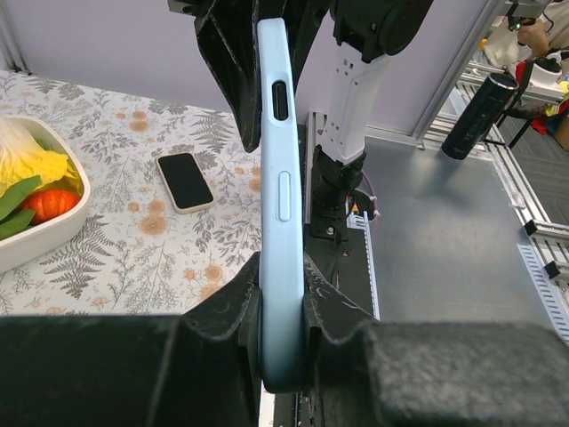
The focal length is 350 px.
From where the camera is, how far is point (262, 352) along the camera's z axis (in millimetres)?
94

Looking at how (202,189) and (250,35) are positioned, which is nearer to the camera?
(250,35)

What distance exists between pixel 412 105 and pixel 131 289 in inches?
30.02

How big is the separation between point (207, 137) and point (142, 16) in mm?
296

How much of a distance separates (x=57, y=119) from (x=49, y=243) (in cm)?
34.9

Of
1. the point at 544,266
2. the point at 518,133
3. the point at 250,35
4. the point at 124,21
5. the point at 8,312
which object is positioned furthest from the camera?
the point at 518,133

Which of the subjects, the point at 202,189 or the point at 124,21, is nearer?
the point at 202,189

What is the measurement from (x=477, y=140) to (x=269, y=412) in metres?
0.774

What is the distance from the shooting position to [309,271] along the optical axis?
117 mm

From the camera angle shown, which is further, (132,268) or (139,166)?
(139,166)

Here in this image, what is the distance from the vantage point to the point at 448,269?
655mm

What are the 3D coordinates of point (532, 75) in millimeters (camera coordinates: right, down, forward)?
(843, -484, 1173)

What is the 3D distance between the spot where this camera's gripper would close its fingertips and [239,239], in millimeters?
471

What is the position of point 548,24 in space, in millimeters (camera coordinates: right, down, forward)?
(858, -626, 1120)

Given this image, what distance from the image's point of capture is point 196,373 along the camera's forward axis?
0.043 metres

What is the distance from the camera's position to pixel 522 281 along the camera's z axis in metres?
0.669

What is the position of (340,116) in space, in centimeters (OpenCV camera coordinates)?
(8.1, -15.0, 52.0)

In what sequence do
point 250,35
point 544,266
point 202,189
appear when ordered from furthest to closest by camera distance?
1. point 544,266
2. point 202,189
3. point 250,35

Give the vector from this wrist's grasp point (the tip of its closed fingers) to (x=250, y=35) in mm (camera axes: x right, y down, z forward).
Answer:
(-18, -119, 40)

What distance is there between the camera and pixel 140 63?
83.0cm

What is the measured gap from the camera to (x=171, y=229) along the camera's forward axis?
602 mm

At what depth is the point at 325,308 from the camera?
0.087m

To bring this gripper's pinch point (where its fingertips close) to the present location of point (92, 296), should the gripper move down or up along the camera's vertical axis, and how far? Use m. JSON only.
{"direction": "down", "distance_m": 0.097}

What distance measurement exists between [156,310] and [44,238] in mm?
189

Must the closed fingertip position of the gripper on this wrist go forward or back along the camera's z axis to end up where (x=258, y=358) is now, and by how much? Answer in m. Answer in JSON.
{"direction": "back", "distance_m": 0.056}

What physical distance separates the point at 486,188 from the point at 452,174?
8.6cm

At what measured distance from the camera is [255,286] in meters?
0.103
